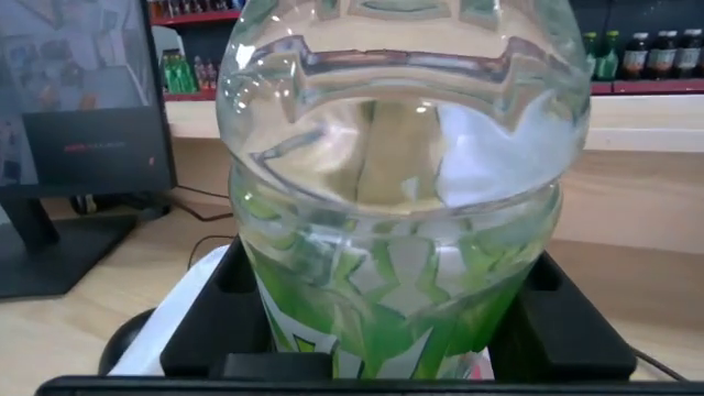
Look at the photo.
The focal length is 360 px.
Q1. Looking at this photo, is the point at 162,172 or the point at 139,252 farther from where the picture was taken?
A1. point at 139,252

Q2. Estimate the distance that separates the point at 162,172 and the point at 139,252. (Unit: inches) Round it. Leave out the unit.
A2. 6

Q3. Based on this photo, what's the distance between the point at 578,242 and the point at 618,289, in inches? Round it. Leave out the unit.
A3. 3

